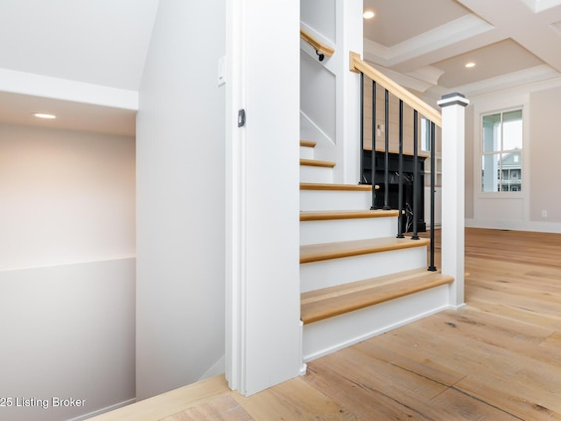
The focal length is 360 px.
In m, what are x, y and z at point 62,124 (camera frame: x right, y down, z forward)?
(-1.81, -0.71, 3.04)

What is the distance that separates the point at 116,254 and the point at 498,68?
6.11m

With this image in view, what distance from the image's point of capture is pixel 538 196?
18.7 ft

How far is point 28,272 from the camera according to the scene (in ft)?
10.1

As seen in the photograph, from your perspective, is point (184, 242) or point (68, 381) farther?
point (68, 381)

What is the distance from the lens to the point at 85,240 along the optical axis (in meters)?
3.40

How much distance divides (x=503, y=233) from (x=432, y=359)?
516 centimetres

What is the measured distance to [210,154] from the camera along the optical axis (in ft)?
5.01

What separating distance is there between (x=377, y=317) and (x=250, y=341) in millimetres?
663

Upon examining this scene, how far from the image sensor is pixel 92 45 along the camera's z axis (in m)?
2.12

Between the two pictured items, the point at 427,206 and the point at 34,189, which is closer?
the point at 34,189

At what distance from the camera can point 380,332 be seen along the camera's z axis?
151 centimetres

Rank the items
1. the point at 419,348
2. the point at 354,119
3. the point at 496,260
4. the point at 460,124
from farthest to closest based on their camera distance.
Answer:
the point at 496,260 → the point at 354,119 → the point at 460,124 → the point at 419,348

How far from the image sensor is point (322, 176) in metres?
2.55

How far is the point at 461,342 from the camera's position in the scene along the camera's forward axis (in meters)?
1.39

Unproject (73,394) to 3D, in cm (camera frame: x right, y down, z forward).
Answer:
(-177, 158, 312)

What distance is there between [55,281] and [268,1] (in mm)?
3074

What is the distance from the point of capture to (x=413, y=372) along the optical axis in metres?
1.18

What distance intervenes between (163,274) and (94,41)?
1.41m

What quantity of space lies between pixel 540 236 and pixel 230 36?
220 inches

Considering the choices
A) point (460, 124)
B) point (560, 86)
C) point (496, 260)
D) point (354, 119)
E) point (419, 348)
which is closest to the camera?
point (419, 348)

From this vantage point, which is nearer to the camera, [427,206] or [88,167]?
[88,167]

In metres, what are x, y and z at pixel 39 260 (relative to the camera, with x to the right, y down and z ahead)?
(-2.10, 0.43, 3.19)
